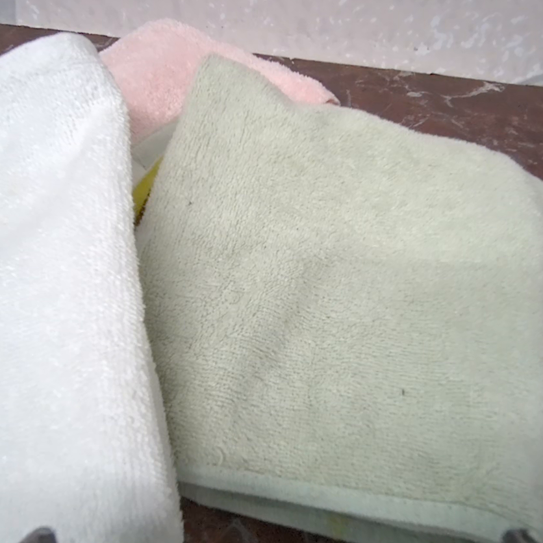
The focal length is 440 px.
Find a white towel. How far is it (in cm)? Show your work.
Position in the image: (351, 273)
Edge pixels: (306, 528), (423, 134)
Apparent span = √((423 − 306)² + (528 − 134)²) = 411 px
True span ≈ 17.9 cm
Depth = focal length × true span ÷ apparent span = 440 × 17.9 ÷ 411 = 19.2 cm
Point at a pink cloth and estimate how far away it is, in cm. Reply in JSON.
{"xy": [152, 60], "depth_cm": 29.5}
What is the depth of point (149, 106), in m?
0.263
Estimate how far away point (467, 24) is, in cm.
39.1
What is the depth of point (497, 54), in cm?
40.3
